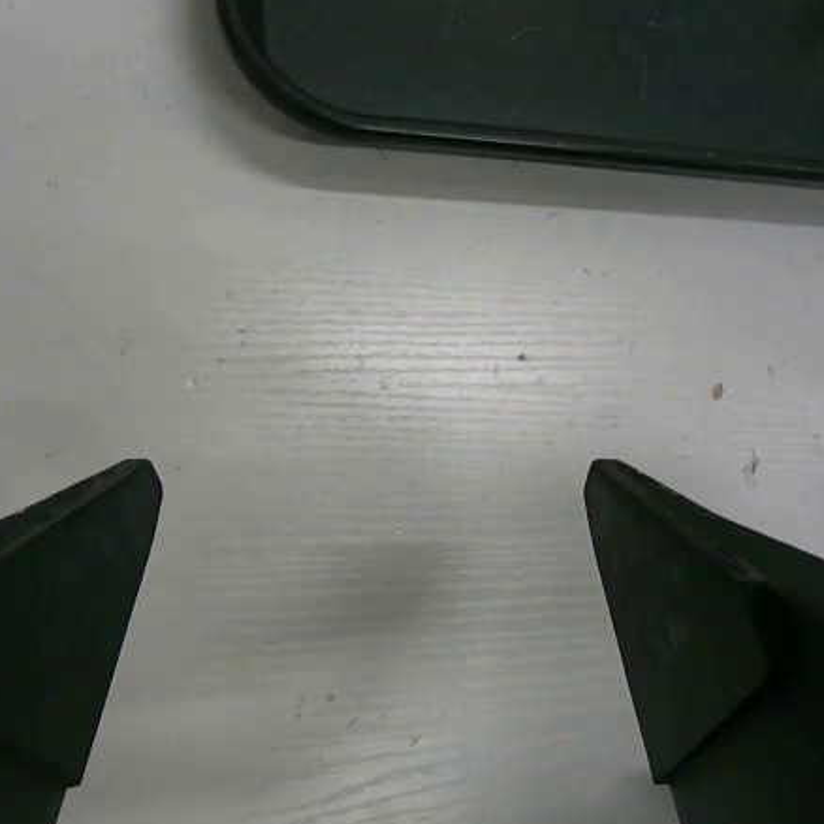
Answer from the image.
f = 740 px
Q: how much left or right till im lined up with the smooth black rectangular tray seen at [823, 57]
Reply in plain English.
A: It's 171mm to the right.
Q: Please report the distance between the lens and the smooth black rectangular tray seen at [823, 57]. Reply in plain English.
A: Looks like 280mm.
